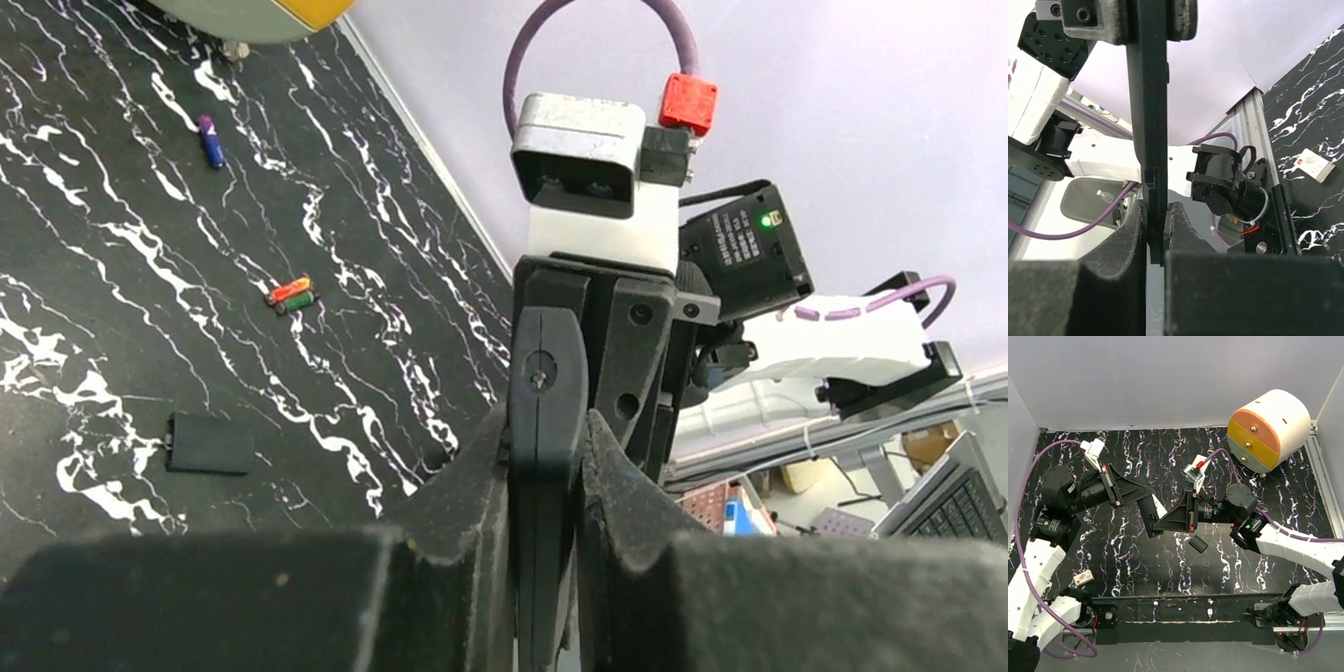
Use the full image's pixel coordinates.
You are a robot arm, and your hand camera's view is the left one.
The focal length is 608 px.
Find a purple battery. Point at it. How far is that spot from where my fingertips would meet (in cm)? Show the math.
Where the fingertips would meet: pixel (546, 414), depth ≈ 14.9 cm
Purple battery: pixel (212, 140), depth ≈ 49.7 cm
Ahead = object depth - fingertip depth = 49.7 - 14.9 = 34.8 cm
Right of the fingertips ≈ -28.3 cm
Down from the fingertips ≈ -18.5 cm
Total distance = √(ahead² + right² + down²) = √(34.8² + (-28.3)² + (-18.5)²) = 48.5 cm
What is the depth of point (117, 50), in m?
0.47
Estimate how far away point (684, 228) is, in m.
0.30
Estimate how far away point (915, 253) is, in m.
0.72
